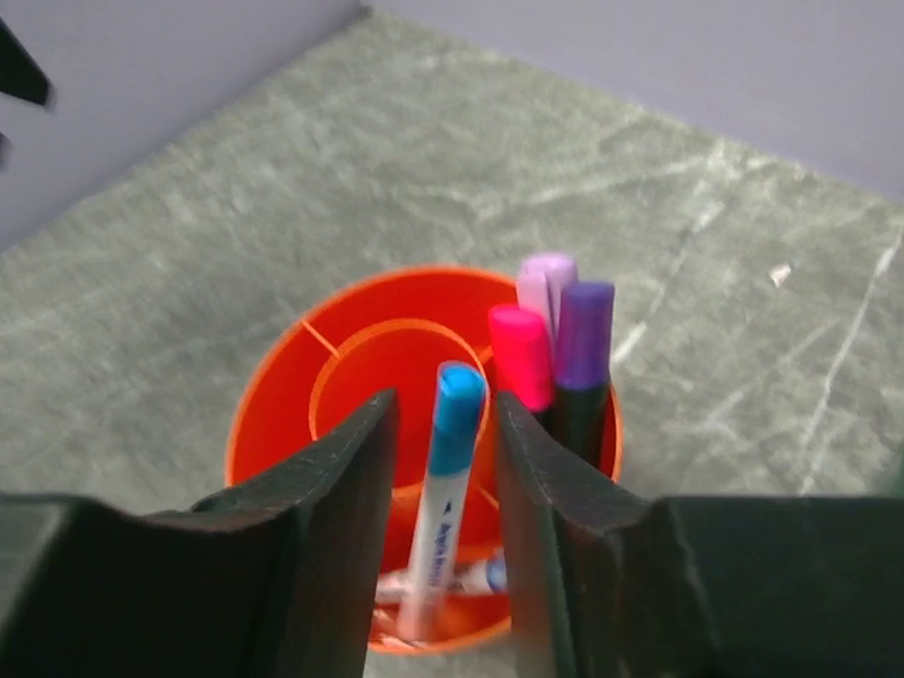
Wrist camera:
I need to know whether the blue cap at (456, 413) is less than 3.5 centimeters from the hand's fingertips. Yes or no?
yes
